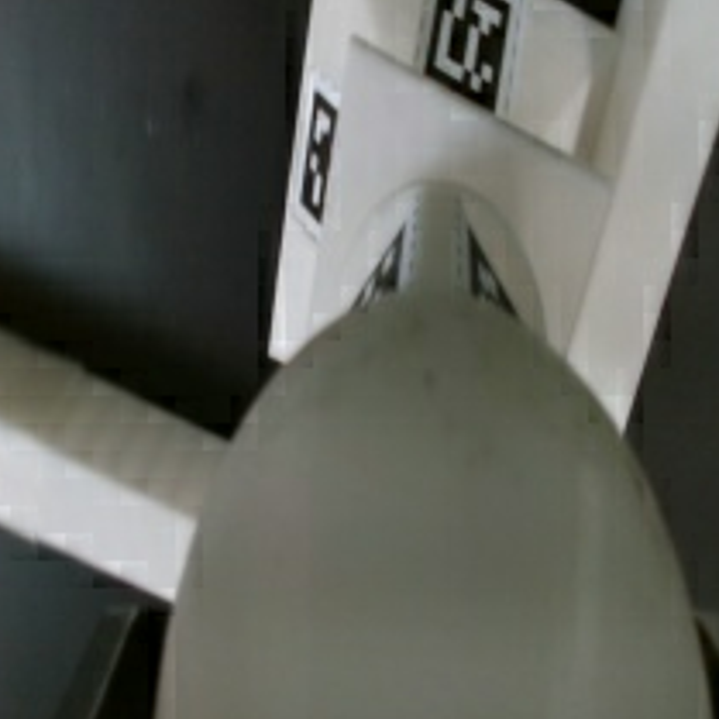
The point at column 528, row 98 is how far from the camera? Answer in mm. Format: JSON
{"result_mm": 151}
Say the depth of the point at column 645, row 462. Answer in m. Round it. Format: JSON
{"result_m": 0.19}
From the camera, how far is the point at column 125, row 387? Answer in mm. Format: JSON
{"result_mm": 201}
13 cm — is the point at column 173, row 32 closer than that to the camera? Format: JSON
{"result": false}
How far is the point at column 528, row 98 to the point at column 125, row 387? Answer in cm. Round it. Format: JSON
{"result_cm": 15}
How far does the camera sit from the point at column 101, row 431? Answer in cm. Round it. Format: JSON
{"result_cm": 19}
